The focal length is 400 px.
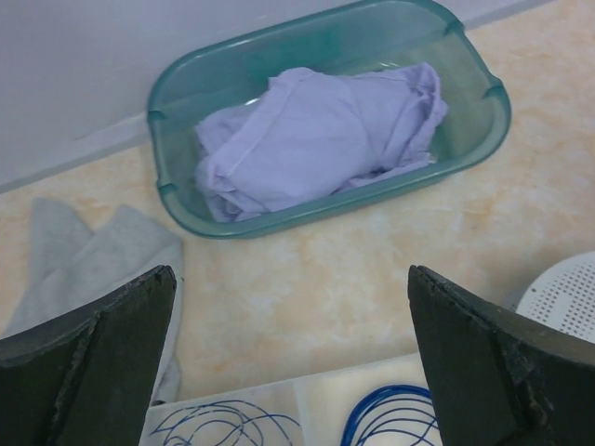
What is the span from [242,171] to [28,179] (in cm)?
34.2

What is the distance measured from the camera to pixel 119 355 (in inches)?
3.99

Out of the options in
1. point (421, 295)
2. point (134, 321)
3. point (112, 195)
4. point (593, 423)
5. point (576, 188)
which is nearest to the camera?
point (593, 423)

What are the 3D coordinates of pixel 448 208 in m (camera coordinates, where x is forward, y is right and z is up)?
(0.452, 0.169, 0.016)

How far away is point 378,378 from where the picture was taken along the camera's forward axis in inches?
15.18

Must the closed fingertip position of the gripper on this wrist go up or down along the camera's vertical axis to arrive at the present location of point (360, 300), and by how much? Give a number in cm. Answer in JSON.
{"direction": "down", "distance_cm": 6.2}

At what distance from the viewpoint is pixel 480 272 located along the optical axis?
0.420 meters

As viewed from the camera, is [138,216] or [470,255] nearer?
[470,255]

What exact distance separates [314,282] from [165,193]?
181mm

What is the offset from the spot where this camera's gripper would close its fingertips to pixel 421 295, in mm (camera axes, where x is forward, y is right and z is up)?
(-16, 44, -5)

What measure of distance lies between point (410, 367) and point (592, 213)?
0.855 feet

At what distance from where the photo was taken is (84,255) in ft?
1.499

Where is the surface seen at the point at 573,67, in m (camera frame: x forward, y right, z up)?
(0.512, 0.350, 0.198)

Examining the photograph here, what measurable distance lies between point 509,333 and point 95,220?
0.504 metres

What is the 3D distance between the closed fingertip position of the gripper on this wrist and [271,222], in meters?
0.230

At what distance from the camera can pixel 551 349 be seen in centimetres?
7.5

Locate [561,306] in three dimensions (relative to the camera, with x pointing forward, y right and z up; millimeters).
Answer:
(335, 220, -69)

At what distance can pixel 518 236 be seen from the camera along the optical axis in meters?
0.431

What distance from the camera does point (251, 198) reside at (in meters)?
0.408

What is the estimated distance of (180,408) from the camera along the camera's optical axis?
1.219 ft

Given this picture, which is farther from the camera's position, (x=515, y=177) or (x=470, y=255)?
(x=515, y=177)

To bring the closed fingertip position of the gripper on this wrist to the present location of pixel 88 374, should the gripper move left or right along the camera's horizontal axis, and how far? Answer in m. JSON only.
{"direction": "left", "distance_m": 0.043}

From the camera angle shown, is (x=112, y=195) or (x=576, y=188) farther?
(x=112, y=195)

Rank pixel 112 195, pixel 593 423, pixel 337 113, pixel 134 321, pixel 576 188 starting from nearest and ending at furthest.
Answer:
pixel 593 423, pixel 134 321, pixel 337 113, pixel 576 188, pixel 112 195

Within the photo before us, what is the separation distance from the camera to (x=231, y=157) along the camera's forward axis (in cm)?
40.3

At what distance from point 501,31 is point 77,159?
604mm

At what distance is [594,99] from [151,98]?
53.0 cm
